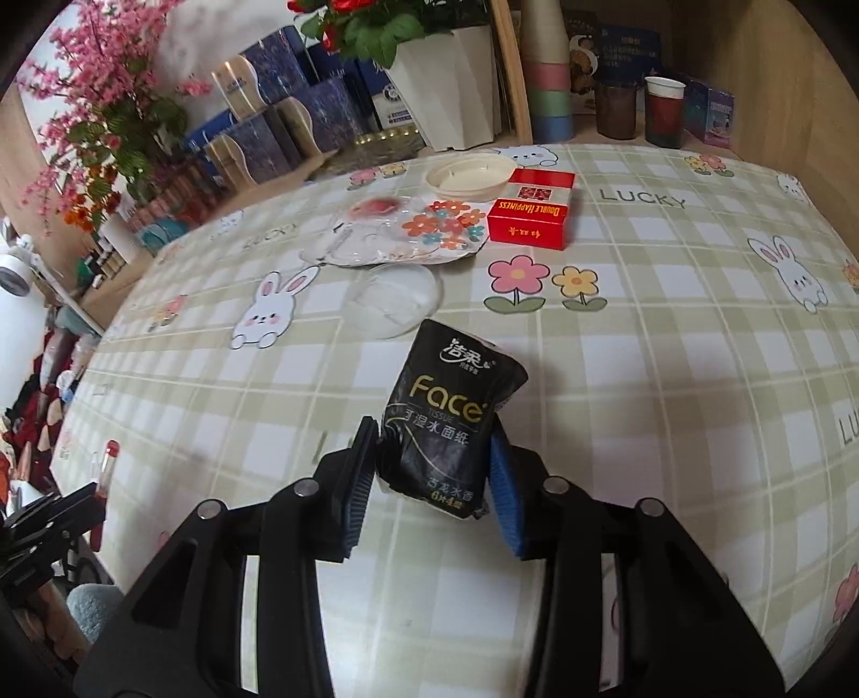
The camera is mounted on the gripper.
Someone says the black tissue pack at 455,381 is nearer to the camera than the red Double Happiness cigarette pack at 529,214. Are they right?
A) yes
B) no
A

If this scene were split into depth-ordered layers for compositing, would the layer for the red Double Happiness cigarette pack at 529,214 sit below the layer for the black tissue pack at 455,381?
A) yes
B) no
A

